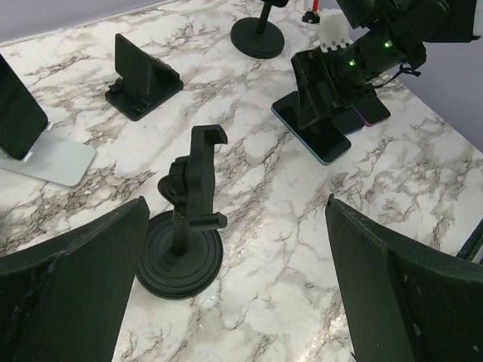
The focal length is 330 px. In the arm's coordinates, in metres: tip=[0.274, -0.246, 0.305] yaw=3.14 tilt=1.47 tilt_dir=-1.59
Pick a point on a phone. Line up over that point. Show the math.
Phone: pixel (13, 120)
Going straight down, the gripper lands at: (191, 316)
Error right in the picture ≈ -0.228 m
Error up in the picture ≈ 0.185 m
Picture right, in the arm's axes = (cos(yaw), sin(yaw)) = (cos(3.14), sin(3.14)) = (-1.000, 0.002)
Picture up, in the arm's axes = (-sin(yaw), cos(yaw)) = (-0.002, -1.000)
Move = error right * picture right + error up * picture up = -0.228 * (-1.000, 0.002) + 0.185 * (-0.002, -1.000) = (0.228, -0.185) m
New position = tip + move = (0.274, -0.246) + (0.228, -0.185) = (0.502, -0.431) m
Distance to move = sqrt(0.228^2 + (-0.185)^2) = 0.294 m
Lined up already (within 0.02 m)? 0.294 >= 0.02, so no
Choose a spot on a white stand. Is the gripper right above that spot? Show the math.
White stand: pixel (56, 160)
Going straight down, the gripper lands at: (191, 316)
Error right in the picture ≈ -0.199 m
Error up in the picture ≈ 0.185 m
Picture right, in the arm's axes = (cos(yaw), sin(yaw)) = (cos(3.14), sin(3.14)) = (-1.000, 0.002)
Picture up, in the arm's axes = (-sin(yaw), cos(yaw)) = (-0.002, -1.000)
Move = error right * picture right + error up * picture up = -0.199 * (-1.000, 0.002) + 0.185 * (-0.002, -1.000) = (0.199, -0.185) m
New position = tip + move = (0.274, -0.246) + (0.199, -0.185) = (0.473, -0.431) m
Distance to move = sqrt(0.199^2 + (-0.185)^2) = 0.272 m
Lined up (within 0.02 m)? 0.272 >= 0.02, so no
